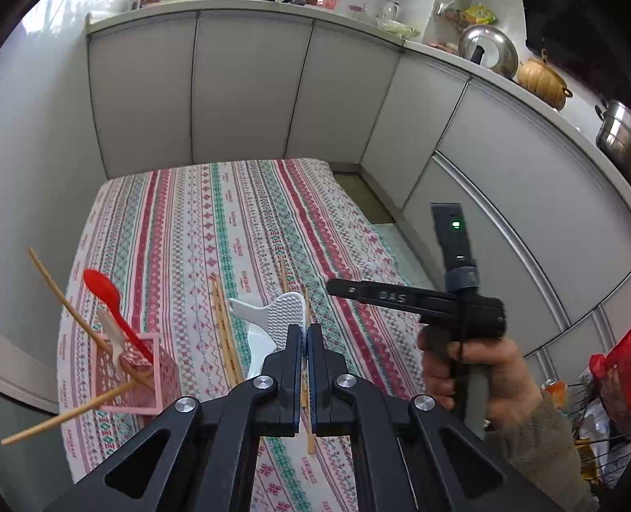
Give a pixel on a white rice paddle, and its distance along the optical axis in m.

(286, 317), 0.141 m

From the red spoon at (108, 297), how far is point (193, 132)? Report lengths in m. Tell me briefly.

Somewhere around 0.898 m.

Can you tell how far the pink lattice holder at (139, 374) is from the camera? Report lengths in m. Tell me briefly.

The camera is 0.197 m from the pink lattice holder at (139, 374).

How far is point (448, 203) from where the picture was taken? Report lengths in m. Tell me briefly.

That's 0.196 m.

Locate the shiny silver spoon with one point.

I can't tell, because I don't see any shiny silver spoon.

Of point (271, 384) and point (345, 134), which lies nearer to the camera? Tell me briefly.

Point (271, 384).

